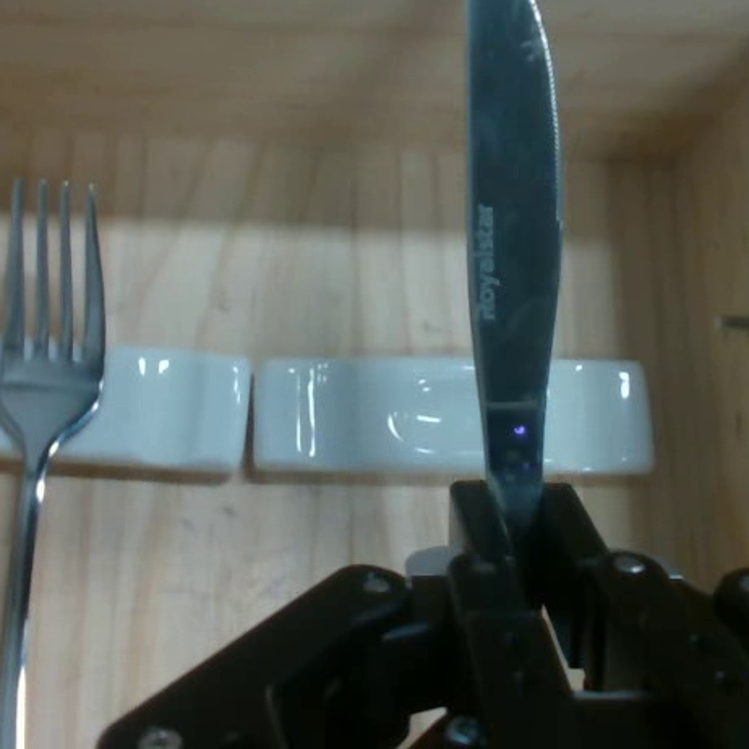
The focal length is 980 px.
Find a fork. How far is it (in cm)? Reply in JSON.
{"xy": [42, 391], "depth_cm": 26.4}
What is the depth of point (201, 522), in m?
0.273
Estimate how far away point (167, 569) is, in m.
0.269
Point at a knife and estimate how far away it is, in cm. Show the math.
Position in the image: (513, 247)
Edge pixels: (469, 261), (559, 261)
Size in the image = 559 - 469 = 90 px
Real size ≈ 1.5 cm
Depth = focal length × real size / size in the image = 980 × 1.5 / 90 = 16.3 cm
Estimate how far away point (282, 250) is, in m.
0.297
